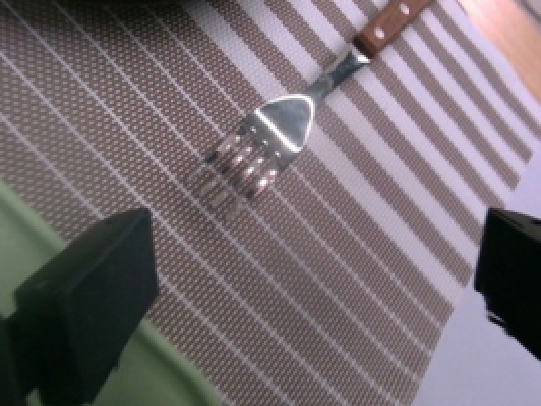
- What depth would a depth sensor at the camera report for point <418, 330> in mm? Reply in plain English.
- 149 millimetres or so.
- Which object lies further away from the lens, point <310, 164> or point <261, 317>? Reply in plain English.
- Farther: point <310, 164>
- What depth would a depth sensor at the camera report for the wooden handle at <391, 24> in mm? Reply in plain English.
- 169 millimetres, roughly.
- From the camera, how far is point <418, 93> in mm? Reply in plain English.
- Point <418, 93> sits about 180 millimetres away.
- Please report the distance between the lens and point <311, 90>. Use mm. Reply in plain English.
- Roughly 153 millimetres from the viewpoint.
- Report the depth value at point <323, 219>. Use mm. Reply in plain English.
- Depth: 143 millimetres.
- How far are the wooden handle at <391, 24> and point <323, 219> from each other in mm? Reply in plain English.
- Looks like 100 millimetres.
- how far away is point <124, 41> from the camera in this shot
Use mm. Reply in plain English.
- 127 millimetres.
